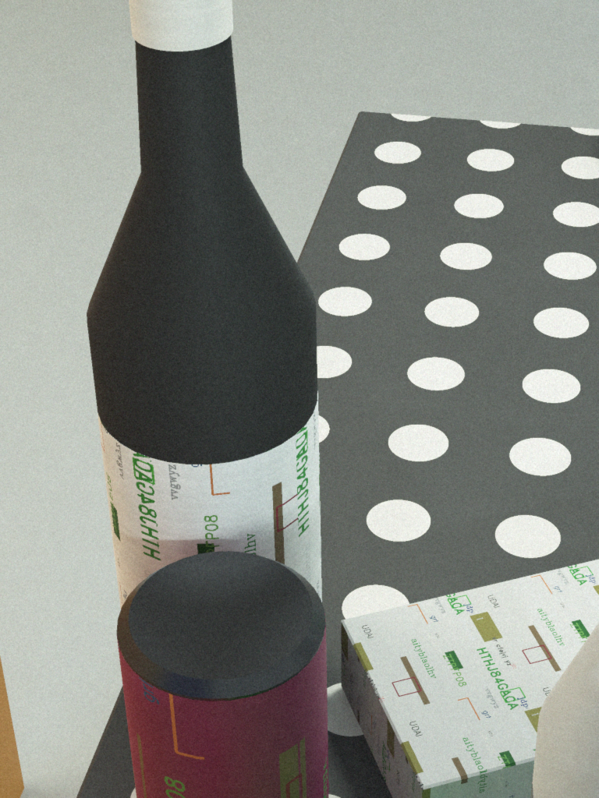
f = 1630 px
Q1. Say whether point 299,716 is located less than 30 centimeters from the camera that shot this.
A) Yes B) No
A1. B

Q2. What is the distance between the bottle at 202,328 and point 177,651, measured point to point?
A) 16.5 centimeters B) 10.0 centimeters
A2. B

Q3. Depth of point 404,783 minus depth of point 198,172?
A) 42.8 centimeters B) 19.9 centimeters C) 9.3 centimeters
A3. C

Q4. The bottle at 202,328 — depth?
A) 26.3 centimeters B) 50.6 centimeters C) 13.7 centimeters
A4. B

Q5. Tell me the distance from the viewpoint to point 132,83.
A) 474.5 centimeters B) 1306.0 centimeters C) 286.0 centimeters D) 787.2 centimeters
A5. C

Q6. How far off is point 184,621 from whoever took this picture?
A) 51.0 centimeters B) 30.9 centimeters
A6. A

